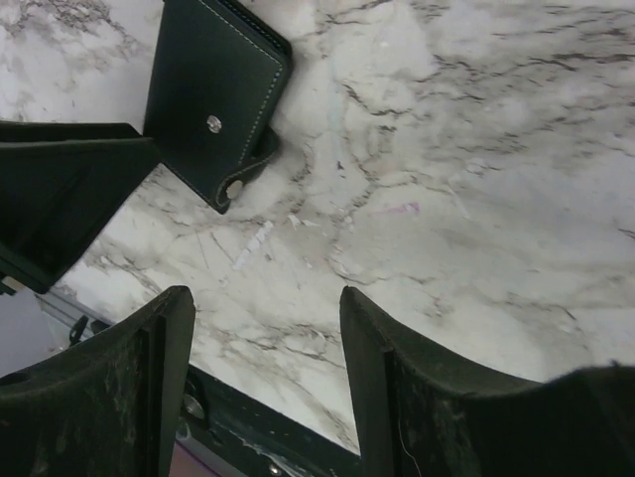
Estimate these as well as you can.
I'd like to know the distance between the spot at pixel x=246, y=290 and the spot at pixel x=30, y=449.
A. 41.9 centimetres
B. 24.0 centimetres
B.
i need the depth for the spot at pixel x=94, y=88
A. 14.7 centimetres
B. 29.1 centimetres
B.
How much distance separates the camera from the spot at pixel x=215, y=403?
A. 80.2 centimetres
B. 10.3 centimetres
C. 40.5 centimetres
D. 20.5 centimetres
C.
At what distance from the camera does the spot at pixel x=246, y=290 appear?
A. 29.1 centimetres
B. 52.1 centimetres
A.
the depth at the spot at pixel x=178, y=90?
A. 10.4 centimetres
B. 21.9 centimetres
B.
